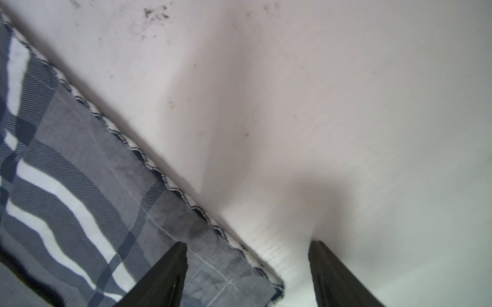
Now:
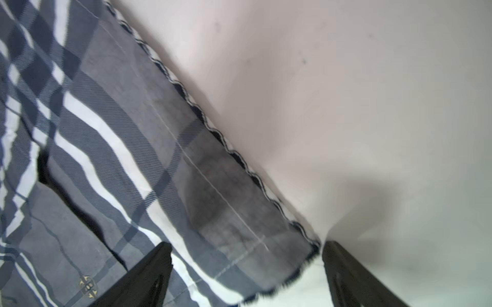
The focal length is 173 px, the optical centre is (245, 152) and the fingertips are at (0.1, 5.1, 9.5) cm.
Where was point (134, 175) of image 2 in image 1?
[97, 238]
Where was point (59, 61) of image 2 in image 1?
[12, 129]
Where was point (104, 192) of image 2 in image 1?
[64, 259]
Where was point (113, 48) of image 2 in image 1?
[70, 117]
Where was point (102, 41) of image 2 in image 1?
[58, 111]
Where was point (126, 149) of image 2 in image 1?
[88, 212]
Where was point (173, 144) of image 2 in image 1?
[137, 208]
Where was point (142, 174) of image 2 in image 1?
[105, 237]
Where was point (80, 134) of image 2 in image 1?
[36, 201]
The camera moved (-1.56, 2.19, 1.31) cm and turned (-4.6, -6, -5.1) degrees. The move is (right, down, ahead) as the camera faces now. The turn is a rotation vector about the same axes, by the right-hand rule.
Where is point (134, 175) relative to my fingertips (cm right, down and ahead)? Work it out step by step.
In image 1: (97, 238)
Lens distortion: small, but non-square pixels can throw off triangulation
Depth ≈ 12.0 cm
Right of the camera = (x - centre x) * depth / focal length = (134 - 245) * 12.0 / 173 = -7.7 cm
Down from the camera = (y - centre y) * depth / focal length = (175 - 152) * 12.0 / 173 = 1.6 cm
Offset = (right, down, depth) - fingertips = (-7.7, 1.6, 12.0) - (0.1, 5.1, 9.5) = (-7.8, -3.5, 2.5) cm
Between the fingers? no
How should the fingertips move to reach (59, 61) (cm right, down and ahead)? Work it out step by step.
In image 1: (12, 129)
Lens distortion: small, but non-square pixels can throw off triangulation
Depth ≈ 11.8 cm
Right of the camera ≈ -12.7 cm
Down from the camera ≈ -5.8 cm
Offset = (right, down, depth) - fingertips = (-12.7, -5.8, 11.8) - (0.1, 5.1, 9.5) = (-12.8, -10.9, 2.3) cm
Between the fingers? no
